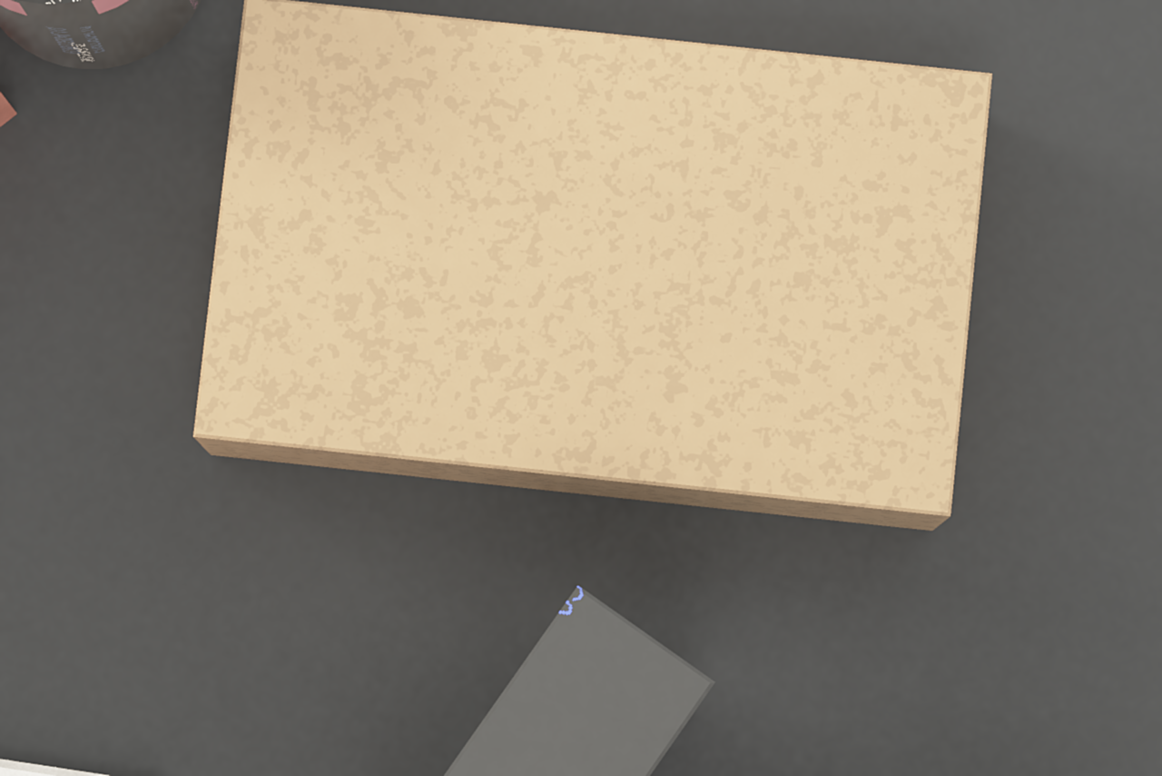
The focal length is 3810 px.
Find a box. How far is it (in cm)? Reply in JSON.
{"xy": [594, 263], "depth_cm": 95.1}
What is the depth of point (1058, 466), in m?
0.994
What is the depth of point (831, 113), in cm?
95.6
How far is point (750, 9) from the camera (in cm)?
100.8
